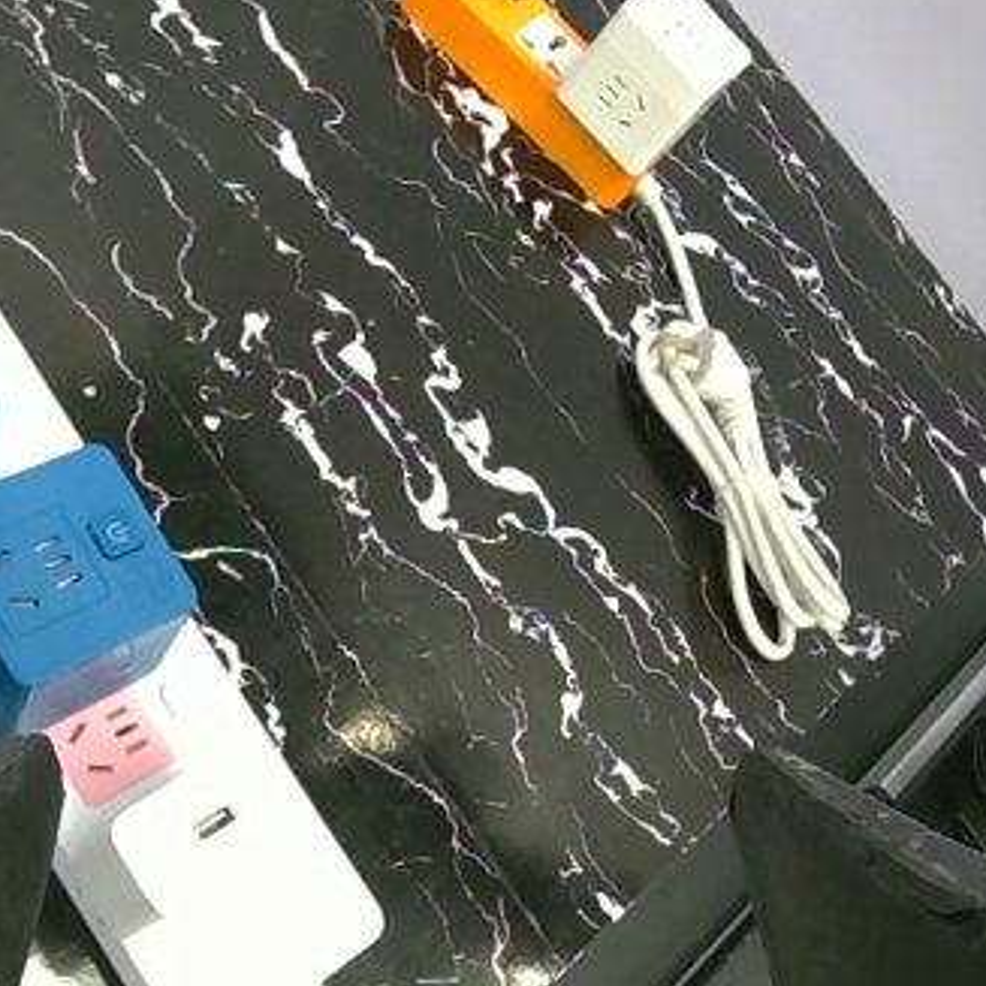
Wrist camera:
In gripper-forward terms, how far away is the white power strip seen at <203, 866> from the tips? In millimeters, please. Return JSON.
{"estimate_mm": 74}
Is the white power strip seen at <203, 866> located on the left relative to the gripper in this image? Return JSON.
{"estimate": true}
